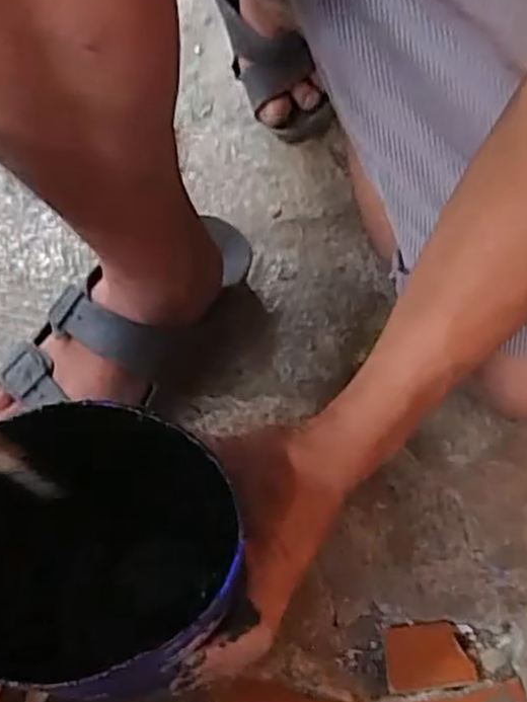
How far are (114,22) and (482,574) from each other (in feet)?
1.28

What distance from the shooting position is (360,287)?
23.65 inches

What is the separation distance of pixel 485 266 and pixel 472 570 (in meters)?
0.23

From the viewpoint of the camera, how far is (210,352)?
1.850 ft

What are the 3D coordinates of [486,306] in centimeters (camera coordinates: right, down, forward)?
(11.4, -2.0, 36.4)

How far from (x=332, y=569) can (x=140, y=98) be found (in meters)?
0.32

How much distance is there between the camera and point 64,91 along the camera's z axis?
284 millimetres

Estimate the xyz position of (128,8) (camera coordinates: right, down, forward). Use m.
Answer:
(-0.045, -0.110, 0.266)

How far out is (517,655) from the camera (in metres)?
0.44

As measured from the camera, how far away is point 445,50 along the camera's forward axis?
41.4 centimetres

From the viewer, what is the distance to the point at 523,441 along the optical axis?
1.720ft

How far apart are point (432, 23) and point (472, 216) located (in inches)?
4.61

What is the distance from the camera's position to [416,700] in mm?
431

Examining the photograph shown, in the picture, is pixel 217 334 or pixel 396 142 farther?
pixel 217 334

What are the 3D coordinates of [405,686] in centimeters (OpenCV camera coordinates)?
(9.8, 22.9, 43.7)

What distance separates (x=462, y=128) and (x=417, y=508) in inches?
9.74

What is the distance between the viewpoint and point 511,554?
18.66 inches

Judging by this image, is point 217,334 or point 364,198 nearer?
point 364,198

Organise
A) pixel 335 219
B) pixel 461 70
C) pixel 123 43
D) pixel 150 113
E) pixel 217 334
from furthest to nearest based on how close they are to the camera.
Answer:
1. pixel 335 219
2. pixel 217 334
3. pixel 461 70
4. pixel 150 113
5. pixel 123 43

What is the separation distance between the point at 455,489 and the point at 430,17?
0.29 meters

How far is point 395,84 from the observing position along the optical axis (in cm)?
42.2

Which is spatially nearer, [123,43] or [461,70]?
[123,43]

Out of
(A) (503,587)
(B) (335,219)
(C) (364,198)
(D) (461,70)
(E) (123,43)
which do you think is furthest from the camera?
(B) (335,219)
